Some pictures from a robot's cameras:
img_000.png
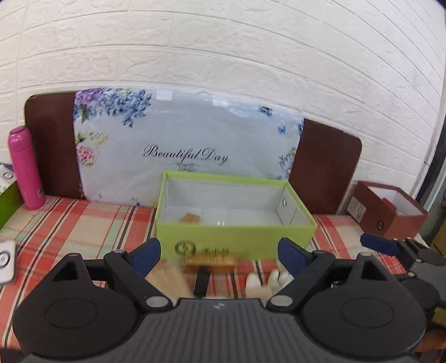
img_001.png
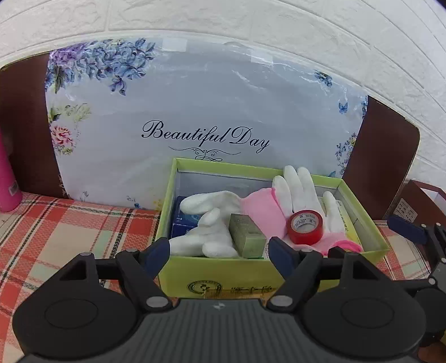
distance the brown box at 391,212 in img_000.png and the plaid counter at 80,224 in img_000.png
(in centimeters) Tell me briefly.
I get 72.4 cm.
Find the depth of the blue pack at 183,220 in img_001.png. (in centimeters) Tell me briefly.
Approximately 23.4 cm.
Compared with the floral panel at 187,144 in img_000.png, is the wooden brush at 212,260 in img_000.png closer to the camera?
Yes
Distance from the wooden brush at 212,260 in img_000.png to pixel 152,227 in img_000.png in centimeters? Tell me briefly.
It comes to 14.9 cm.
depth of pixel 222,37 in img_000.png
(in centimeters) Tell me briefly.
Its depth is about 33.7 cm.
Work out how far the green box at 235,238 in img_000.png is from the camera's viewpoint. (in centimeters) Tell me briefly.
It's roughly 32.8 cm from the lens.
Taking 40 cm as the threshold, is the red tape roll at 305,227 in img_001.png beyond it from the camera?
No
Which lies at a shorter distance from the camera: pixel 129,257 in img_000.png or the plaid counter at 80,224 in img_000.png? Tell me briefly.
That would be pixel 129,257 in img_000.png.
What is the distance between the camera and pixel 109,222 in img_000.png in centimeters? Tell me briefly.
38.0 cm.
